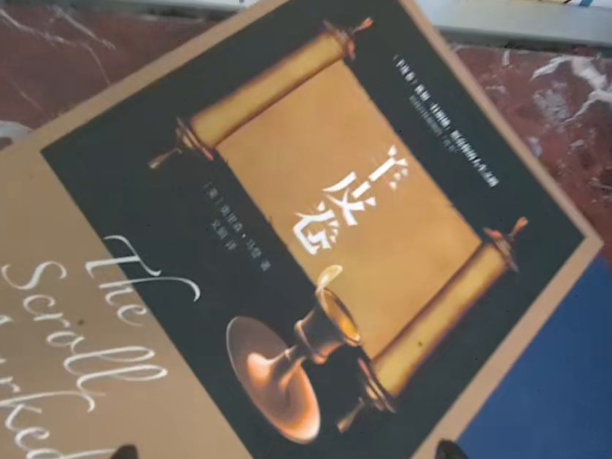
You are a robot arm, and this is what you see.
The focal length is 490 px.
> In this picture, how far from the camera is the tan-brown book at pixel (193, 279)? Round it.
0.15 metres
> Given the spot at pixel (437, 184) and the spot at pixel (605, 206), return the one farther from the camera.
The spot at pixel (605, 206)
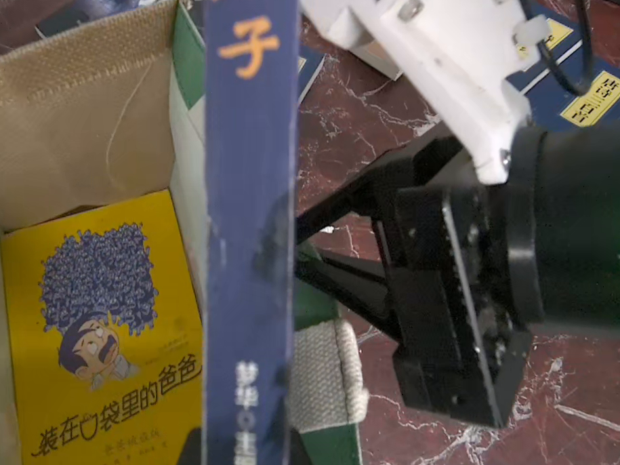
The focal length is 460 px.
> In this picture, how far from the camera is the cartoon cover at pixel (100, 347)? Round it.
0.33 metres
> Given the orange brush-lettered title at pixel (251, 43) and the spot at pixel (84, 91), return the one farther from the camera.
The spot at pixel (84, 91)
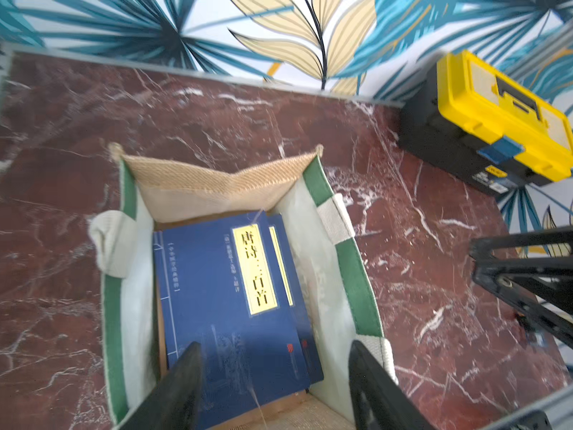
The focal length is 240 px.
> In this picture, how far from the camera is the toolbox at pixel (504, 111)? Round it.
0.52 metres
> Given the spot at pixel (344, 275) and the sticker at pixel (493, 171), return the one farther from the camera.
The sticker at pixel (493, 171)
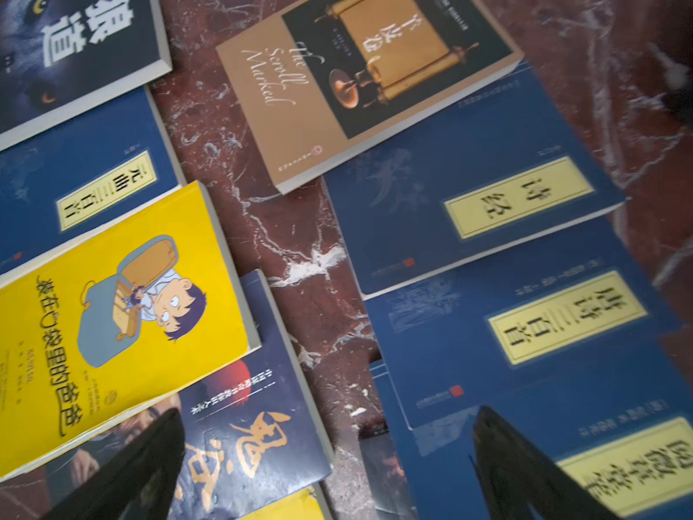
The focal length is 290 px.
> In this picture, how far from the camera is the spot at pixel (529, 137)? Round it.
0.23 metres
